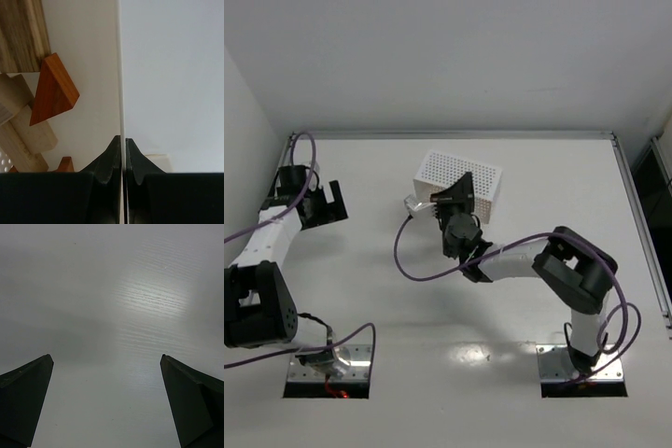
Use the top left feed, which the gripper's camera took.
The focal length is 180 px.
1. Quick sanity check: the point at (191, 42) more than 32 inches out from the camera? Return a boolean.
False
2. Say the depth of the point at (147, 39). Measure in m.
Roughly 0.512 meters
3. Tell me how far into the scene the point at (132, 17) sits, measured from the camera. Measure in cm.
Roughly 47.2 centimeters
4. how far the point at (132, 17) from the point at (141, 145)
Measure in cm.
Roughly 50.5 centimeters
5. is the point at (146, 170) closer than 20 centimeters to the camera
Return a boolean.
True
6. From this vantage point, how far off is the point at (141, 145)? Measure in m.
Roughly 0.783 meters
